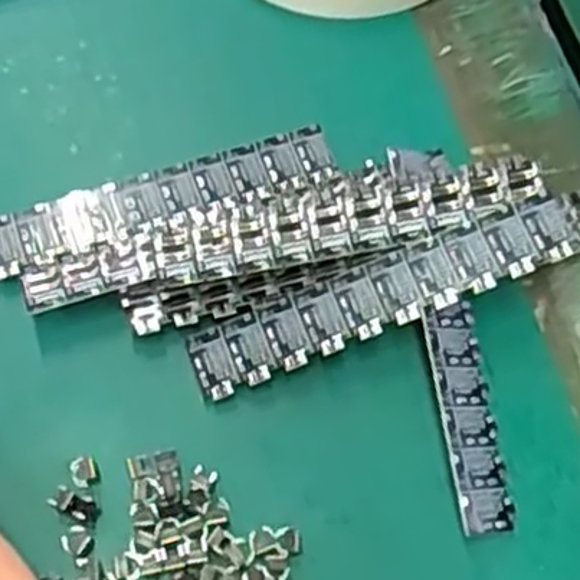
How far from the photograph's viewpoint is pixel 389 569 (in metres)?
0.248

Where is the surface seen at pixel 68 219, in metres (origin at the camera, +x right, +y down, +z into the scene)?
(-0.067, -0.021, 0.281)

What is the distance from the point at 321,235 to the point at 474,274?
0.141 feet

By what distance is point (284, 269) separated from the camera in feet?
0.874

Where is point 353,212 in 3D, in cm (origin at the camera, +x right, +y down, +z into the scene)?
(1.8, -2.2, 26.8)

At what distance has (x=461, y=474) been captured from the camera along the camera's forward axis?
24.9 centimetres

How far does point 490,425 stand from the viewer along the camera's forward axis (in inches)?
10.26

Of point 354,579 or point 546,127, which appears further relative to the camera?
point 546,127

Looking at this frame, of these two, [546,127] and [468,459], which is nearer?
[468,459]

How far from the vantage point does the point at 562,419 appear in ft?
0.892

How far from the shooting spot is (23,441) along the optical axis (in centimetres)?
26.1

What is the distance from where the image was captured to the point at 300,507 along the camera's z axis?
0.252m

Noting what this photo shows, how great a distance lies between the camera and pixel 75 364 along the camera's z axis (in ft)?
0.890

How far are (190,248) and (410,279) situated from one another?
62mm

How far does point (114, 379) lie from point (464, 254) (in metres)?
0.104

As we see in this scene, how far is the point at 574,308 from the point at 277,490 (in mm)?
105

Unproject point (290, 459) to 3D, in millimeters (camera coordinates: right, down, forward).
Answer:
(0, 46, 258)

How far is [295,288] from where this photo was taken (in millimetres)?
266
